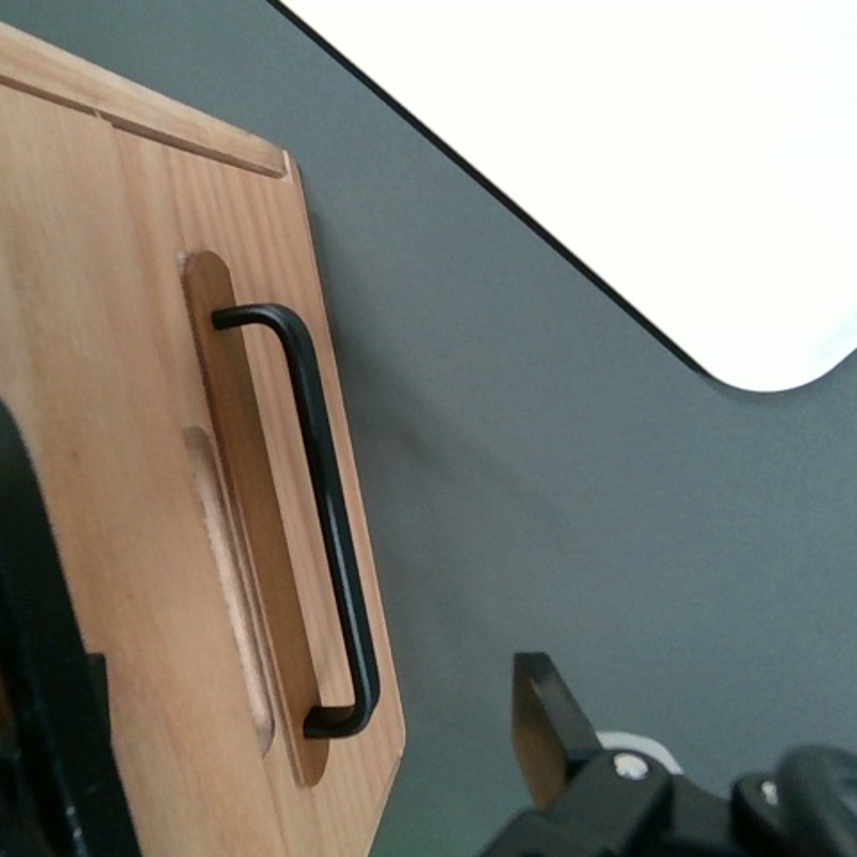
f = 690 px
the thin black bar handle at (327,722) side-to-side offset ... right: 2mm
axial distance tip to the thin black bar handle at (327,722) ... 106mm
